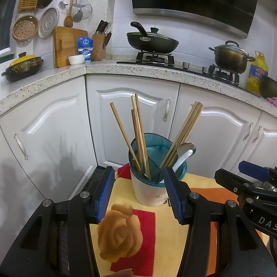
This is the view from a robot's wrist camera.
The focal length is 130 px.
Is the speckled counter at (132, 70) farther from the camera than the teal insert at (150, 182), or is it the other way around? The speckled counter, by depth.
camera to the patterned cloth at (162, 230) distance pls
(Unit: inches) I'd estimate 9.5 in.
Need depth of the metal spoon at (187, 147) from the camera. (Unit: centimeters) That's 24.9 cm.
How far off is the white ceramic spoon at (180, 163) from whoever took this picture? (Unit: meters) Close to 0.261 m.
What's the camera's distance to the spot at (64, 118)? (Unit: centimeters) Depth: 51.2 cm.
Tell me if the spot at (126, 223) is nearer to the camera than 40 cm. yes
